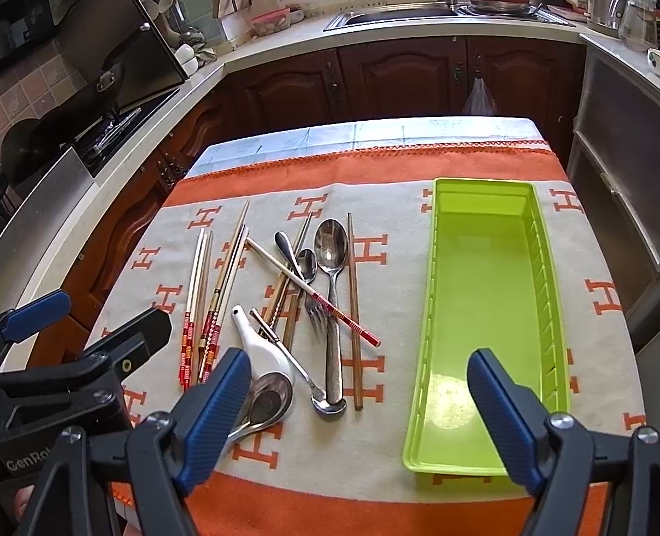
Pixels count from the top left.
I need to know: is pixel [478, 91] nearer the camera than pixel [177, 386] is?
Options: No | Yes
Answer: No
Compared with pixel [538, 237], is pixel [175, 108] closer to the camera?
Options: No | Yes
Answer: No
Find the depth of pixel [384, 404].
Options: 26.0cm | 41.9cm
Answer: 26.0cm
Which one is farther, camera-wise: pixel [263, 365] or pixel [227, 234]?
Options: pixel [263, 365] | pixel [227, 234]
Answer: pixel [227, 234]
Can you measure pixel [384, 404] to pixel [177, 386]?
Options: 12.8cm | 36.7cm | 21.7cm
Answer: 21.7cm
